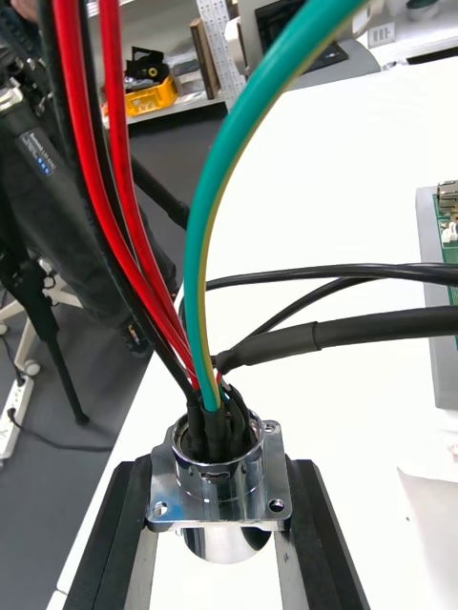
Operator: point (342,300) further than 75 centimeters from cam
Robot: No
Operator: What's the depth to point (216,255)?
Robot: 51.6 centimeters
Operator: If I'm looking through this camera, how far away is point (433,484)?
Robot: 27.1 centimeters
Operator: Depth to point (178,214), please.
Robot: 91.2 centimeters
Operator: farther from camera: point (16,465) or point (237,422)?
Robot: Point (16,465)
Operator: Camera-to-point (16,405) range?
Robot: 128.7 centimeters
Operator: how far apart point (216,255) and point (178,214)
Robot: 43.6 centimeters
